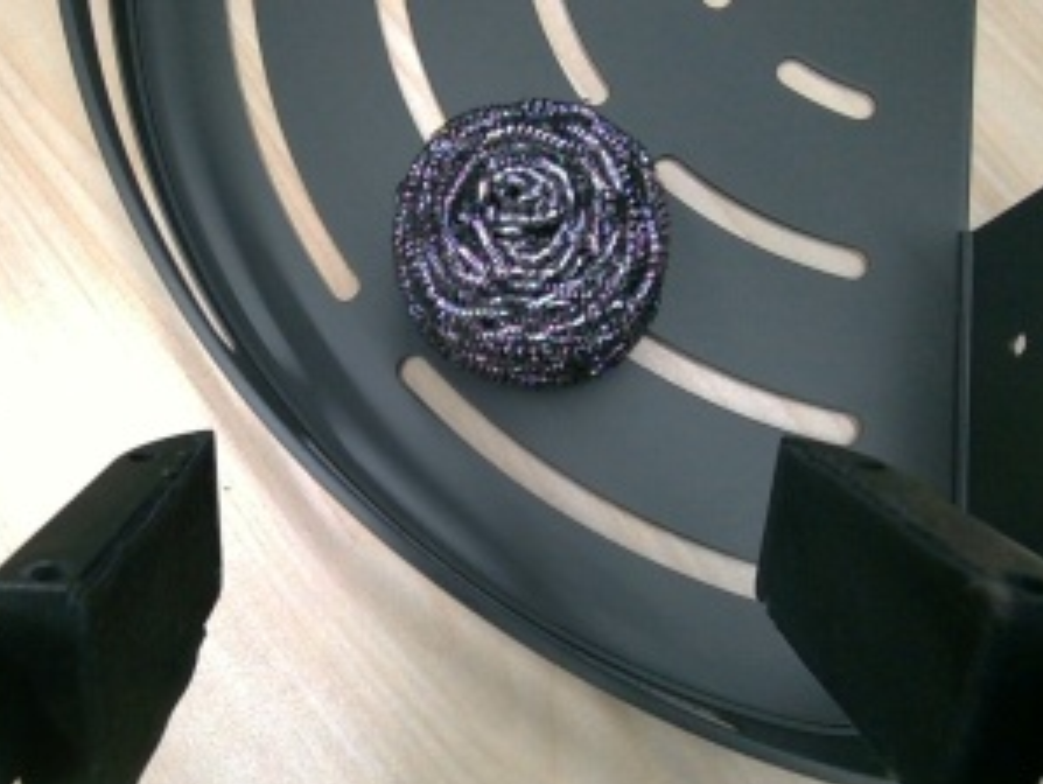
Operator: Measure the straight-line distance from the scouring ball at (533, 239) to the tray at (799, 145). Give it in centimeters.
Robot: 9
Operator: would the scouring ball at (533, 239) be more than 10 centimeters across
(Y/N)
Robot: N.
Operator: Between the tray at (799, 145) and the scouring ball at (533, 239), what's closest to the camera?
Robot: scouring ball
